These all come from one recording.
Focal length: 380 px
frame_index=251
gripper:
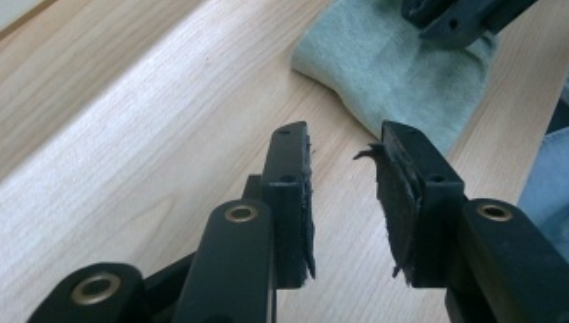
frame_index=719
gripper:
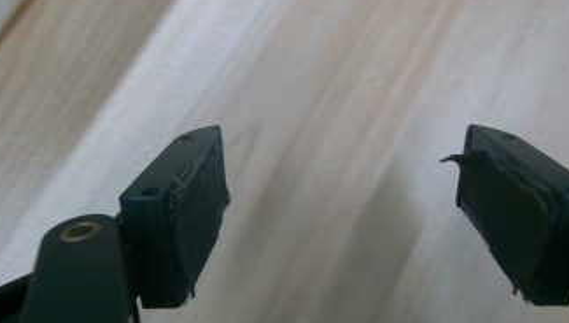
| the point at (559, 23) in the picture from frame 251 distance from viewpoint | 0.22 m |
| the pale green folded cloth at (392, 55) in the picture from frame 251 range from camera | 0.16 m |
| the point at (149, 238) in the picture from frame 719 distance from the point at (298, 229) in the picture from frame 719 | 0.06 m |
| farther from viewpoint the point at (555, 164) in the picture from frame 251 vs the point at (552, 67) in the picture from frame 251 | The point at (555, 164) in the picture from frame 251 |
